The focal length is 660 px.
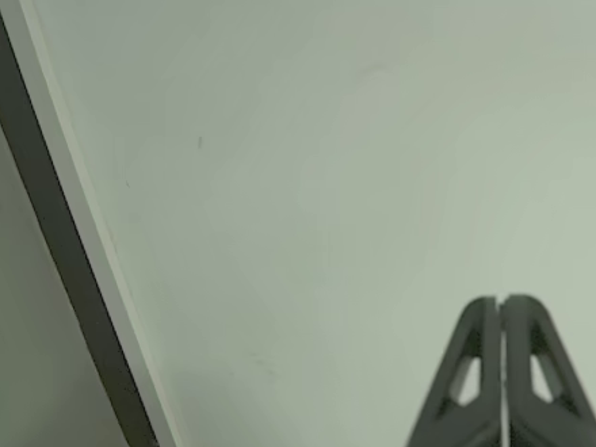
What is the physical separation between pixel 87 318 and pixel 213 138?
0.301 meters

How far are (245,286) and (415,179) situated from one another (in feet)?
0.794

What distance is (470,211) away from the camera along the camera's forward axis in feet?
2.213

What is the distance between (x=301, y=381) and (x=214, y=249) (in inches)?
7.97

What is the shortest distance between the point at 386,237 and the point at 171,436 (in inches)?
17.27

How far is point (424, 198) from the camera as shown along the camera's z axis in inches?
26.82

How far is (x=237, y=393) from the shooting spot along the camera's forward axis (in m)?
0.883

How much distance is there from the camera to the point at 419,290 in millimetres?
738

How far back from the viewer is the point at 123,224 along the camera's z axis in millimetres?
793

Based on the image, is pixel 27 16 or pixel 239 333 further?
pixel 239 333

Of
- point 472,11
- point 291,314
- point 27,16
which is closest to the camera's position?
point 472,11

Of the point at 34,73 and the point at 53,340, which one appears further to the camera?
the point at 53,340

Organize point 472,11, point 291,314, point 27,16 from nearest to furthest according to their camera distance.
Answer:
point 472,11, point 27,16, point 291,314

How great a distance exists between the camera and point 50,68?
0.721m

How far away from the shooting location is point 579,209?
0.639m

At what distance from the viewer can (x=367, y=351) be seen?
2.621 feet

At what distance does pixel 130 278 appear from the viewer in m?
0.831

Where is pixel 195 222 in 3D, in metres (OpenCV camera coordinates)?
(-0.103, 0.000, 0.769)

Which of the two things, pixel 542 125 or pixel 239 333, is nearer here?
pixel 542 125

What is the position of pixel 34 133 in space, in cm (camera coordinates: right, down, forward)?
(-25.2, -8.8, 75.6)

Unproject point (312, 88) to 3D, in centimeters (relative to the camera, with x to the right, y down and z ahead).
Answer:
(1.7, -12.8, 65.9)

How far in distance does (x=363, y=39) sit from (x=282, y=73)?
86 mm

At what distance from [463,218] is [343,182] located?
0.130 meters
